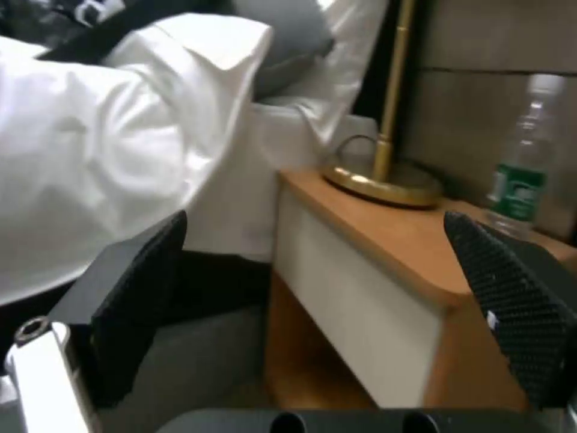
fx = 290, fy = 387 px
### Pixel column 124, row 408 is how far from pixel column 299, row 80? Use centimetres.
Close to 60.6 cm.

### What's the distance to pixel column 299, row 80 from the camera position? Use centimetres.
Roughly 59.3 cm from the viewpoint.

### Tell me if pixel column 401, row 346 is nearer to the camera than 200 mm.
no

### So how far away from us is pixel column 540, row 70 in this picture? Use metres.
Roughly 0.483 m.

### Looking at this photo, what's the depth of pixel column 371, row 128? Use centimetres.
It's about 65.8 cm away.

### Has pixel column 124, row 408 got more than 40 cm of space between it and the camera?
yes

